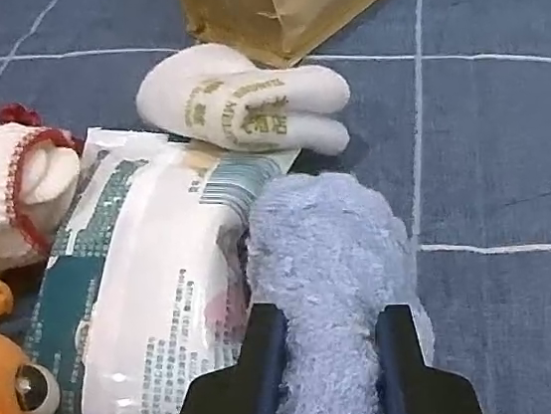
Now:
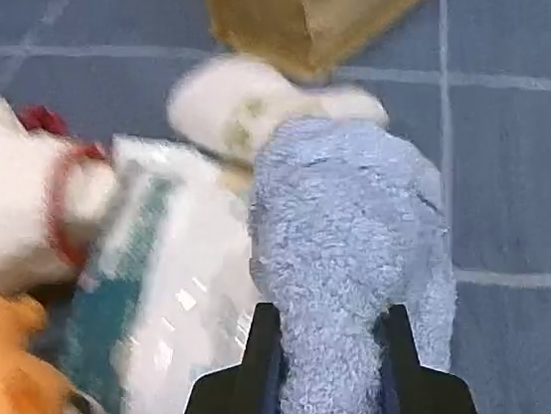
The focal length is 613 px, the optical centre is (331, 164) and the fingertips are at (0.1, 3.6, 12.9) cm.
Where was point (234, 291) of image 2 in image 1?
[192, 265]
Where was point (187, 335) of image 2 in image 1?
[144, 307]
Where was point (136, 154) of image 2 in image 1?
[104, 141]
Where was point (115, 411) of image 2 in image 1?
[72, 385]
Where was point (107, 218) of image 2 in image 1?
[73, 201]
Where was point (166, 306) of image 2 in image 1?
[126, 281]
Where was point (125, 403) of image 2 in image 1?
[82, 376]
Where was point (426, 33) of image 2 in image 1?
[402, 16]
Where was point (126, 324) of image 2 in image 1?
[90, 302]
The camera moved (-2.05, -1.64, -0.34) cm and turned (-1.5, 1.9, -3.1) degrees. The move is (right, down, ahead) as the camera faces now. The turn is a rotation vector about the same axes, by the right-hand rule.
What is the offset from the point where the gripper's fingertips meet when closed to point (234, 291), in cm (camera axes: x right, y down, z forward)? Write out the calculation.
In image 1: (192, 265)
Lens distortion: small
Corrected for the turn = (192, 265) rotated by (1.5, -1.9, 3.1) degrees = (166, 241)
Disparity in x = 166 − 234 = -68 px
Pixels from centre = 166 − 331 = -165 px
Depth = (focal length × move right − pixels from centre × move ahead) ÷ disparity = (613 × (-2.05) − (-165) × (-0.34)) ÷ (-68) = (-1256.65 − 56.1) ÷ (-68) = -1312.75 ÷ (-68) = 19.3 cm
Right of the camera = (x − centre x) × depth ÷ focal length = (234 − 331) × 19.3 ÷ 613 = -3.1 cm
Down from the camera = (y − centre y) × depth ÷ focal length = (291 − 164) × 19.3 ÷ 613 = 4.0 cm
From the fingertips = (right, down, depth) − fingertips = (-3.1, 4.0, 19.3) − (0.1, 3.6, 12.9) = (-3.2, 0.4, 6.4) cm
Would closing now pinch that exact spot? no
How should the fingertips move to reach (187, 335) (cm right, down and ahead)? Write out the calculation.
In image 1: (144, 307)
Lens distortion: large, but it mostly cancels out here
Corrected for the turn = (144, 307) rotated by (1.5, -1.9, 3.1) degrees = (116, 281)
Disparity in x = 116 − 187 = -71 px
Pixels from centre = 116 − 331 = -215 px
Depth = (focal length × move right − pixels from centre × move ahead) ÷ disparity = (613 × (-2.05) − (-215) × (-0.34)) ÷ (-71) = (-1256.65 − 73.1) ÷ (-71) = -1329.75 ÷ (-71) = 18.7 cm
Right of the camera ≈ -4.6 cm
Down from the camera ≈ 5.5 cm
From the fingertips = (right, down, depth) − fingertips = (-4.6, 5.5, 18.7) − (0.1, 3.6, 12.9) = (-4.7, 1.9, 5.8) cm
Would closing now pinch that exact spot? no
